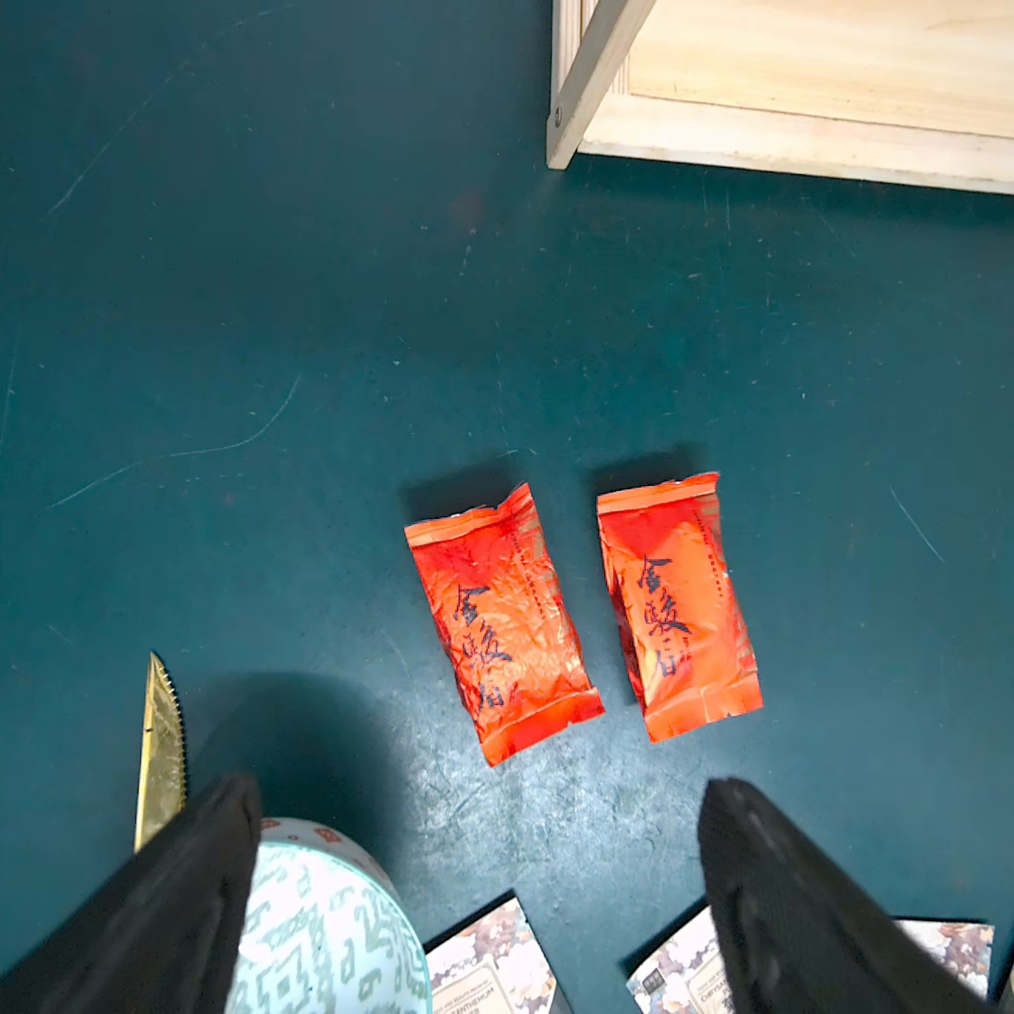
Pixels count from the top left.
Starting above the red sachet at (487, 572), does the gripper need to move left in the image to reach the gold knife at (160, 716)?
Yes
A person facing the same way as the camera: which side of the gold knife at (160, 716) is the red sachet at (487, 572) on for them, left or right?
Right
